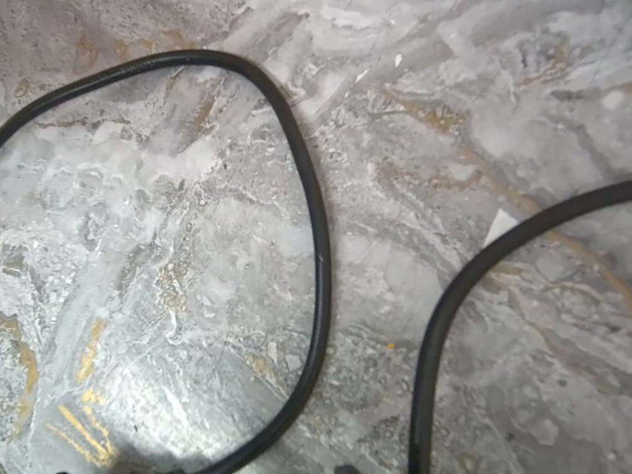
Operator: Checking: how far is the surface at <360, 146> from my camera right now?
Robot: 14.4 centimetres
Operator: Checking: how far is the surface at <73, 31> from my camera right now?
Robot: 17.0 centimetres
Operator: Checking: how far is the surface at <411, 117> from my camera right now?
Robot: 14.4 centimetres
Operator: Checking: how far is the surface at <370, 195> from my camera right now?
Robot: 14.1 centimetres
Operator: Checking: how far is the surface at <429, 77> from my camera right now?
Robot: 14.5 centimetres
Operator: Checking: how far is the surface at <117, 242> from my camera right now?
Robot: 14.9 centimetres
